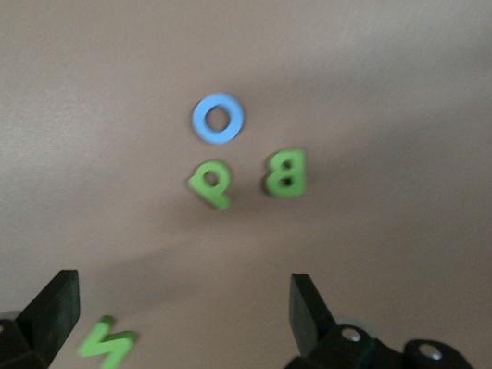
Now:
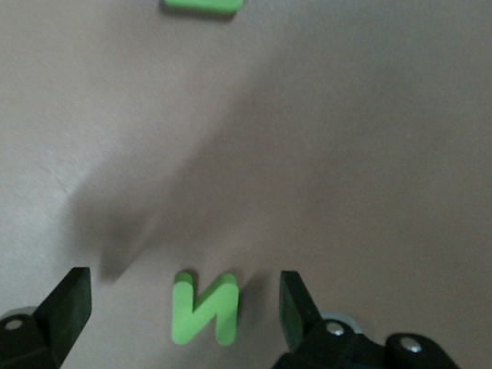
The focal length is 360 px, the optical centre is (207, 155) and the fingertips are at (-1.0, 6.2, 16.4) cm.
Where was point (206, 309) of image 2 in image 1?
[107, 345]
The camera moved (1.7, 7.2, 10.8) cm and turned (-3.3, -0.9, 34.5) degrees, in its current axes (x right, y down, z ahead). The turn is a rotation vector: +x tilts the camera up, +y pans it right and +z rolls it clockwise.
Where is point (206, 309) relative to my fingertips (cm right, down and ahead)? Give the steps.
Match in image 1: (107, 345)
Lens distortion: small, but the shift is too small to rely on once the turn is undone
Estimated depth ≈ 16.3 cm
Right of the camera = (x − centre x) × depth ÷ focal length = (206 − 207) × 16.3 ÷ 360 = 0.0 cm
Down from the camera = (y − centre y) × depth ÷ focal length = (309 − 155) × 16.3 ÷ 360 = 7.0 cm
From the fingertips = (right, down, depth) − fingertips = (0.0, 7.0, 16.3) − (-1.0, 6.2, 16.4) = (1.0, 0.8, -0.1) cm
Would closing now pinch that exact spot? yes
